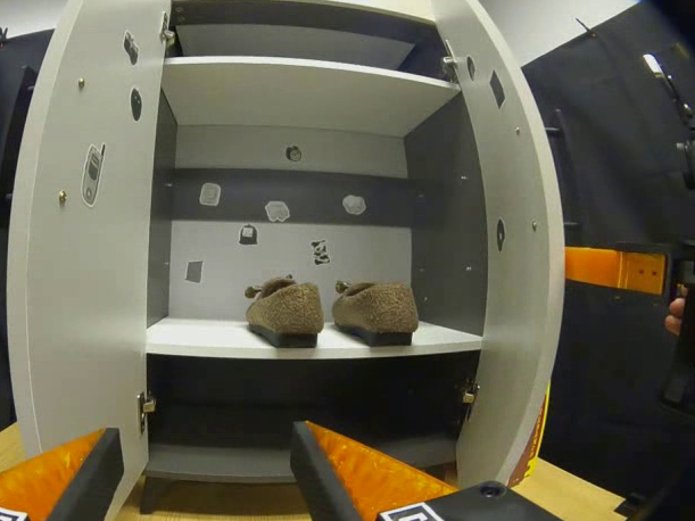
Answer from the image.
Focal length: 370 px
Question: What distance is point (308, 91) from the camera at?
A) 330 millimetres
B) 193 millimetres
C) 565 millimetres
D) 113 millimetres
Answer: C) 565 millimetres

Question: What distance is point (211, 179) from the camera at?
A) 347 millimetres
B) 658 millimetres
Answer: B) 658 millimetres

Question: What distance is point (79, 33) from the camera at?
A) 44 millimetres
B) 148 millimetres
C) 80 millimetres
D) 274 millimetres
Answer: B) 148 millimetres

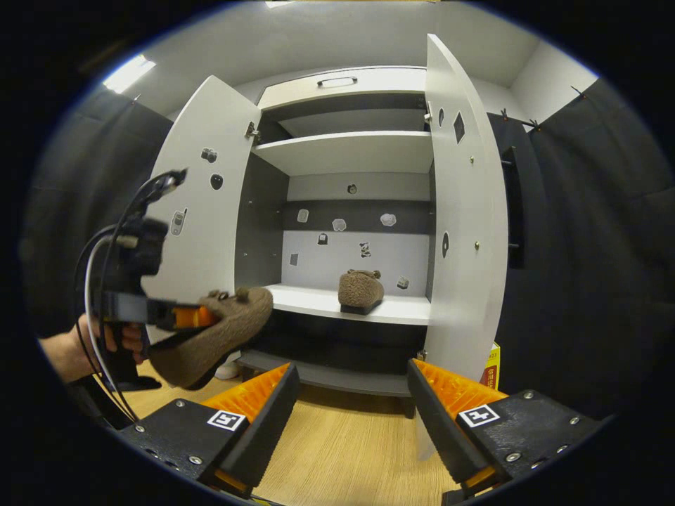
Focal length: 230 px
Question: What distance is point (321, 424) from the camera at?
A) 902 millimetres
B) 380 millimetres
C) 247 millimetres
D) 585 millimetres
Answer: B) 380 millimetres

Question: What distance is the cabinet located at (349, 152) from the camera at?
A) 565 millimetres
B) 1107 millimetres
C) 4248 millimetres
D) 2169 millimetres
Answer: A) 565 millimetres

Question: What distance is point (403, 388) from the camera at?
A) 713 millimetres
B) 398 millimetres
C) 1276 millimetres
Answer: B) 398 millimetres

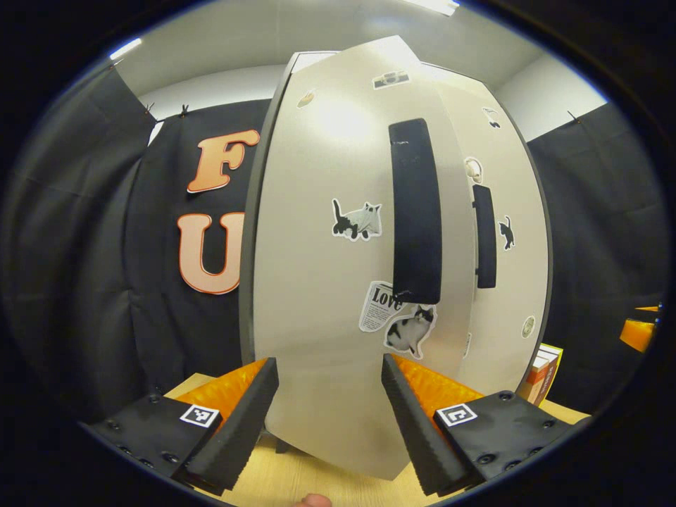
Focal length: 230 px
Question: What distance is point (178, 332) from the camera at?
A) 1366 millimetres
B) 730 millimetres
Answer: B) 730 millimetres

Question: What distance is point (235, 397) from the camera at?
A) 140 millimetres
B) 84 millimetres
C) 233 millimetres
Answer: B) 84 millimetres

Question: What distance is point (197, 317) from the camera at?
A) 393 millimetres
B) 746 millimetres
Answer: B) 746 millimetres

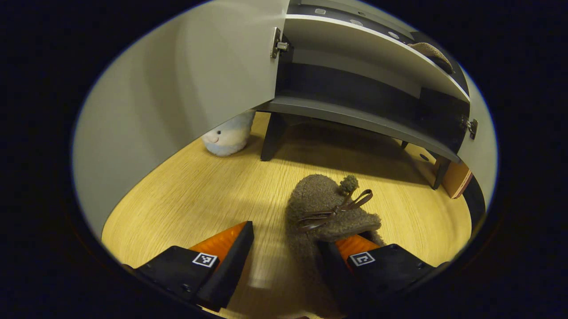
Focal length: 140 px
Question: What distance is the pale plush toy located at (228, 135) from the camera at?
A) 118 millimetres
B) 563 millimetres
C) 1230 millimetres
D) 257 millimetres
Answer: D) 257 millimetres

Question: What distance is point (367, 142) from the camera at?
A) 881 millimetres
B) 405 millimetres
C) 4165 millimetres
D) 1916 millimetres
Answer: B) 405 millimetres

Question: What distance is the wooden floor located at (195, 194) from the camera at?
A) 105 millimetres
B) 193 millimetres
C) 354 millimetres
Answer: B) 193 millimetres

